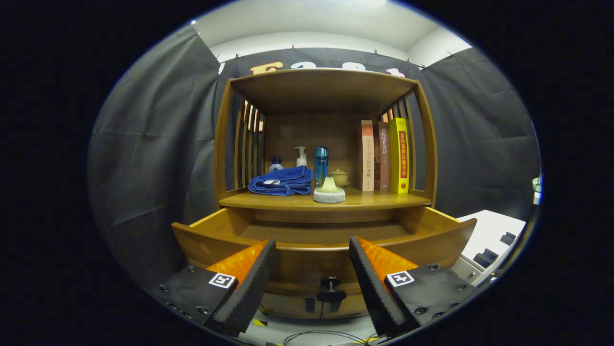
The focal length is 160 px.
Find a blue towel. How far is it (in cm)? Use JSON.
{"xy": [293, 178], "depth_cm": 48.1}
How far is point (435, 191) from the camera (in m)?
0.31
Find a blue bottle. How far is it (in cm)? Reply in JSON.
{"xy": [320, 149], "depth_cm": 63.9}
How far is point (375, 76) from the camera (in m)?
0.33
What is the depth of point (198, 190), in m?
0.89
